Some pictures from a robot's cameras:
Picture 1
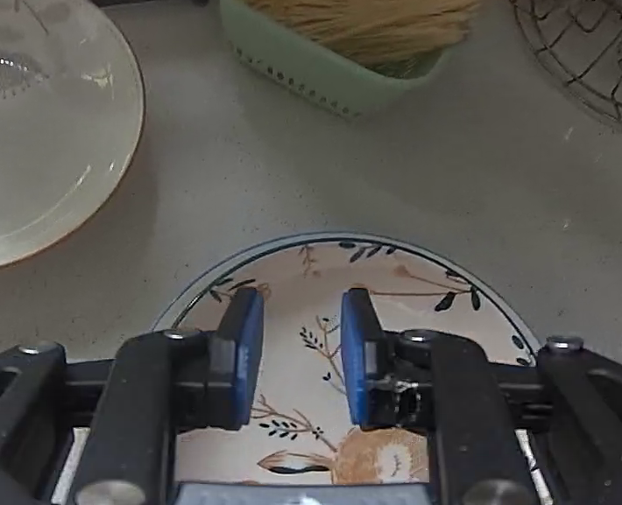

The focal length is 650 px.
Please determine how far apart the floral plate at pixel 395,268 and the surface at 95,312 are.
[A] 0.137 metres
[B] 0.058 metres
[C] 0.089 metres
[A] 0.137 metres

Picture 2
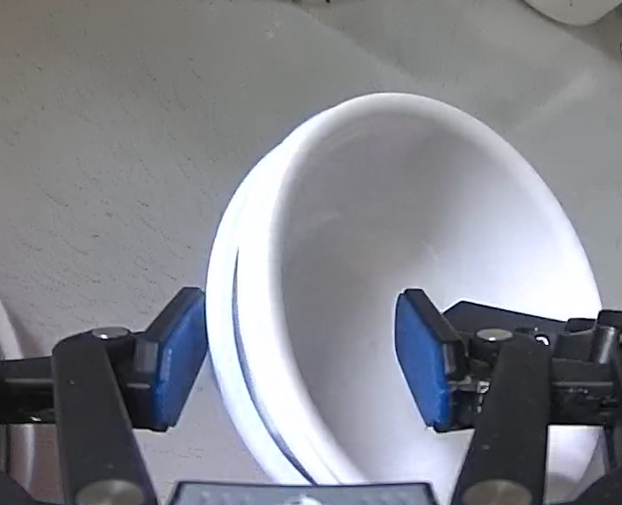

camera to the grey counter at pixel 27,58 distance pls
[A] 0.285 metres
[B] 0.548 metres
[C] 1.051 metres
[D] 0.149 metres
[A] 0.285 metres

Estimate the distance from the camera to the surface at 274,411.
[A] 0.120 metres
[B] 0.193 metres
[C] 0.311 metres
[A] 0.120 metres

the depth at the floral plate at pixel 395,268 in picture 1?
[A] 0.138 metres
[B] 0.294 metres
[B] 0.294 metres

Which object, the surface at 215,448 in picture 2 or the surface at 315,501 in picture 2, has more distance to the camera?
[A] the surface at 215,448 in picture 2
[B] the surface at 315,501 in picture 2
[A] the surface at 215,448 in picture 2

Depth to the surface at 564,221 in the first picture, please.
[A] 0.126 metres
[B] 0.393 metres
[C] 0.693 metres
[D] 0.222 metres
[B] 0.393 metres

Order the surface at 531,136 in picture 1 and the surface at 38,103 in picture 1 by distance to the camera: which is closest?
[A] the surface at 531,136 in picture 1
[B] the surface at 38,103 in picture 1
[B] the surface at 38,103 in picture 1

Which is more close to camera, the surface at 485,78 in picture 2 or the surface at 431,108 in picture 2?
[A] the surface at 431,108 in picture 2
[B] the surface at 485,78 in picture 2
[A] the surface at 431,108 in picture 2

